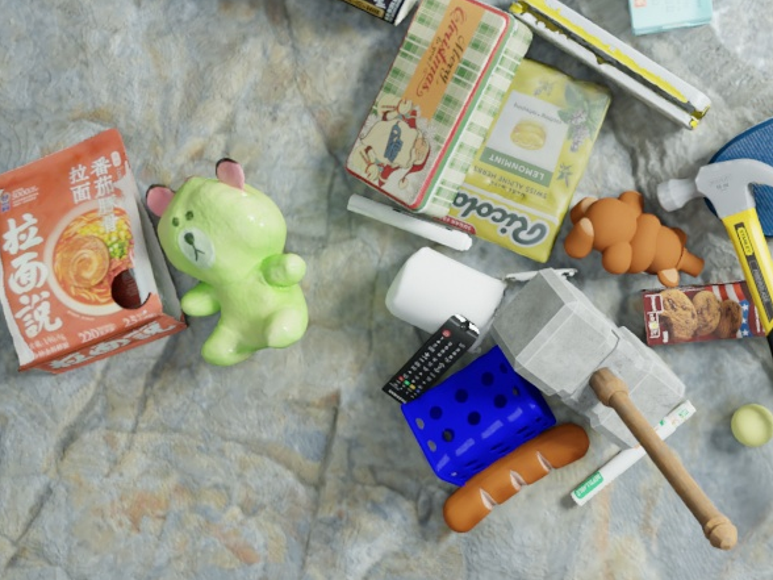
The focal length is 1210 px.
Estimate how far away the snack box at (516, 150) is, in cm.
116.2
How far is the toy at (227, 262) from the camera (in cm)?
119.4
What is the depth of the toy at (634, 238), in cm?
114.3
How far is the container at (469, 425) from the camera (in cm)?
115.0
